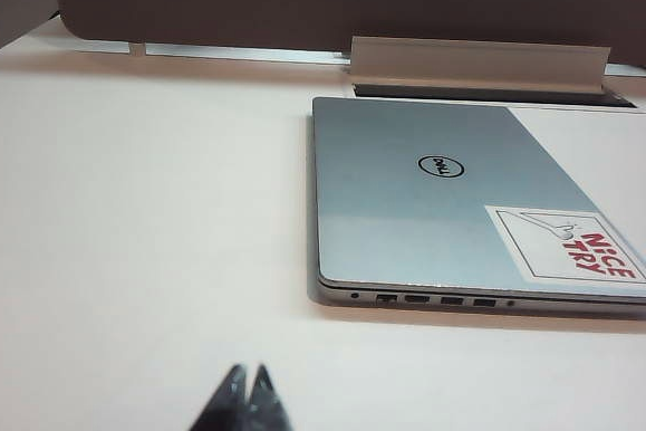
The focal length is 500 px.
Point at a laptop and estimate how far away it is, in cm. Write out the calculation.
Pixel: (446, 208)
Edge pixels: (317, 200), (600, 212)
Size in pixels = √((600 - 317)² + (212 - 200)²) = 283 px
Actual size ≈ 22.4 cm
Depth = focal length × actual size / size in pixels = 500 × 22.4 / 283 = 39.6 cm
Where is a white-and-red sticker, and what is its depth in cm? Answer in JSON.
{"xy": [575, 247], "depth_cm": 35.9}
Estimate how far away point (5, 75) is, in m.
0.665
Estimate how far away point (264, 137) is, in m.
0.539
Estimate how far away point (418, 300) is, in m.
0.321
